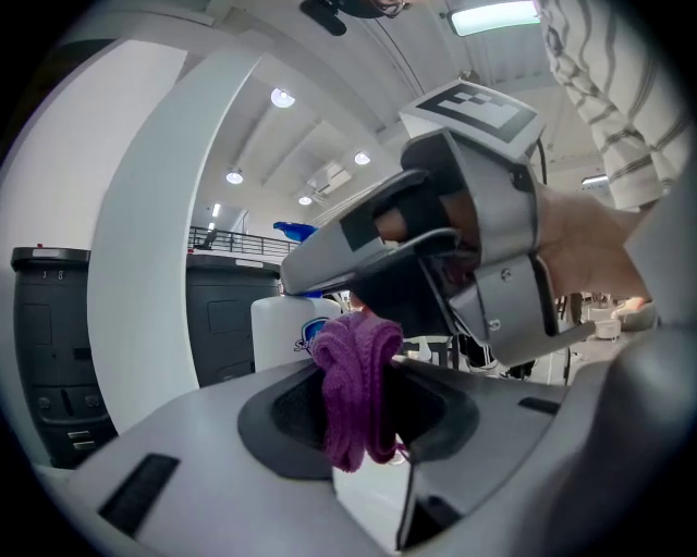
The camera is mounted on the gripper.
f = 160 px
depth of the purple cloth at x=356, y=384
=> approx. 5.8 cm
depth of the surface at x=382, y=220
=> approx. 9.0 cm
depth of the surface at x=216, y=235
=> approx. 433.1 cm
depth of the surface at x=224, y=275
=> approx. 55.9 cm
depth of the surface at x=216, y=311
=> approx. 50.8 cm
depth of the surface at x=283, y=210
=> approx. 621.5 cm
